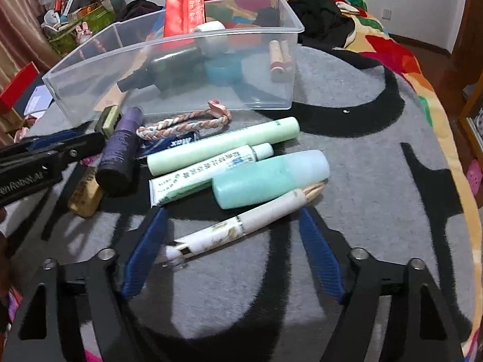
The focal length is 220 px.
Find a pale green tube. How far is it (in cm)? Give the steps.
Location: (223, 146)
Edge pixels: (147, 166), (298, 125)
Span in pixels = √((298 − 147)² + (166 − 125)²) = 156 px
Physical span ≈ 10.5 cm
Distance from the camera = focal length × physical span ÷ span in pixels = 220 × 10.5 ÷ 156 = 14.8 cm
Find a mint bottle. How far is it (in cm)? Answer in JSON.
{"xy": [269, 176], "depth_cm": 12.1}
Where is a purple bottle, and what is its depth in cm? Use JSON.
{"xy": [120, 150], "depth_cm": 13.7}
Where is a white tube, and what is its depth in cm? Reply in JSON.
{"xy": [209, 171], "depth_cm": 12.9}
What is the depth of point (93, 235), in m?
0.120
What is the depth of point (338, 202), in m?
0.121
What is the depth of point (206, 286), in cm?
9.6
